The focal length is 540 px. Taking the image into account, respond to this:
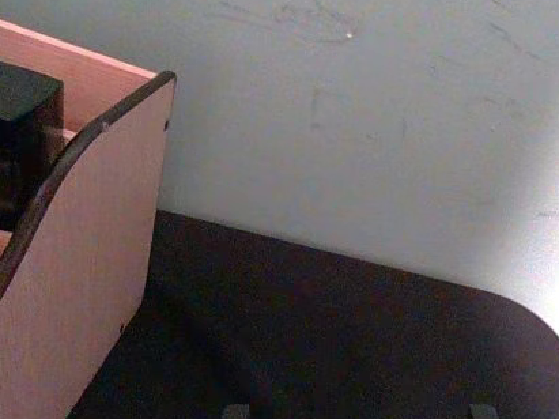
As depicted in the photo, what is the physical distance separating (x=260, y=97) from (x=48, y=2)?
0.439 feet

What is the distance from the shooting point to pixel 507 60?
0.33 metres

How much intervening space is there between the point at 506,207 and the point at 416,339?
0.12 m

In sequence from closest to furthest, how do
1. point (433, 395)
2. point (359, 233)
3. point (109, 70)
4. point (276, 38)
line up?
point (109, 70) → point (433, 395) → point (276, 38) → point (359, 233)

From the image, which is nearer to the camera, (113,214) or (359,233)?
(113,214)

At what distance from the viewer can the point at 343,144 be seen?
1.209ft

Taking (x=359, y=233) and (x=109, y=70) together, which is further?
(x=359, y=233)

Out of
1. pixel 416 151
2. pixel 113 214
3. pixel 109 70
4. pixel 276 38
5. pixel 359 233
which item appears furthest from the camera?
pixel 359 233

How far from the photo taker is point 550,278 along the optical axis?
411 millimetres

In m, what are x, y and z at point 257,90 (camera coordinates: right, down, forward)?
(-0.013, -0.076, 0.354)

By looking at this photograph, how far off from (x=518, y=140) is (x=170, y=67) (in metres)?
0.23

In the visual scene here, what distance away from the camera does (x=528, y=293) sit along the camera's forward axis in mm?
421

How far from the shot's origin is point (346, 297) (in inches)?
14.33

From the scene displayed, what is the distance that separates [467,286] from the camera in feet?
1.38

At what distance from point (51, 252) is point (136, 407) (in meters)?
0.11

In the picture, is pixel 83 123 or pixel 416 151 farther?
pixel 416 151

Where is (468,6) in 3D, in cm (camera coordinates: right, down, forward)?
(11.2, -12.0, 31.5)

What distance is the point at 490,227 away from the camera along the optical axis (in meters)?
0.39

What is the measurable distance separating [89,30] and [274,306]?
0.20 m

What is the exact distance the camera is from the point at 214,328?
12.13 inches

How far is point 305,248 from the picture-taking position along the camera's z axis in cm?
40.1

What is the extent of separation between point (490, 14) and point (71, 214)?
10.33 inches

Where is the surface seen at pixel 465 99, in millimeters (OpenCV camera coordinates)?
(121, -71, 344)
